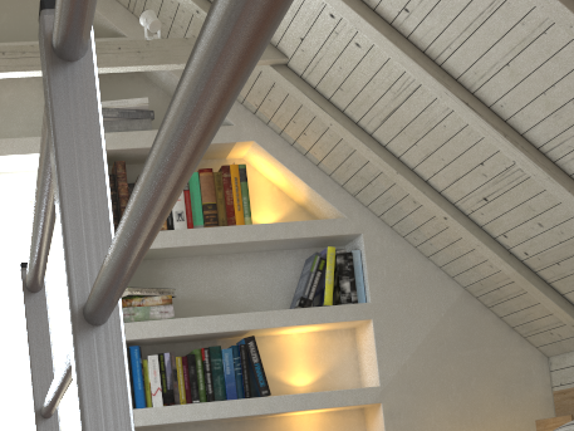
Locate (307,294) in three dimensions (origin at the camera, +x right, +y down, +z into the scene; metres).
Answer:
(0.08, 0.30, 4.27)

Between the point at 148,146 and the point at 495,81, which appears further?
the point at 148,146

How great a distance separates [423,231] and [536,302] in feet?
1.58

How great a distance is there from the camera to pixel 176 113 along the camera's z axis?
1.08 feet

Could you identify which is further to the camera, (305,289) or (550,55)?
(305,289)

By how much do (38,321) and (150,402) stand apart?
2.67 m

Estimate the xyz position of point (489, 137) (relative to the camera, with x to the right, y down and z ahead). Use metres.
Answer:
(0.58, -0.21, 3.40)

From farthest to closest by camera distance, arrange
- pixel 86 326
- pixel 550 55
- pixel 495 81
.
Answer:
1. pixel 495 81
2. pixel 550 55
3. pixel 86 326

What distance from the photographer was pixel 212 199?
4.27m

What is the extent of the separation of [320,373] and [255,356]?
35 cm

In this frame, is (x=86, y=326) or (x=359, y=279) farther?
(x=359, y=279)

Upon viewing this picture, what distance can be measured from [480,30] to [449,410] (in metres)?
1.67

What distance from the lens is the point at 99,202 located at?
27.2 inches

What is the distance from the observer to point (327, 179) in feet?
14.3

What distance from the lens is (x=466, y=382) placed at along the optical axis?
4.31 metres

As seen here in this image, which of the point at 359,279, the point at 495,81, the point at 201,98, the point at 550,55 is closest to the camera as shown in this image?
the point at 201,98

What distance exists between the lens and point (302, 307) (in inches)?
167

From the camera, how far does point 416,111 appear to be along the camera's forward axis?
3.62m

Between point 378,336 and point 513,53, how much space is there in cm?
146

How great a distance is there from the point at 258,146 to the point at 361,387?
40.3 inches

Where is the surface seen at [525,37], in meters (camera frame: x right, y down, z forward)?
(0.60, -0.44, 3.03)

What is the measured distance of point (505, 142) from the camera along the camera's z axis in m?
3.37

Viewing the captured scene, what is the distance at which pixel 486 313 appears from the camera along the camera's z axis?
4.40 m
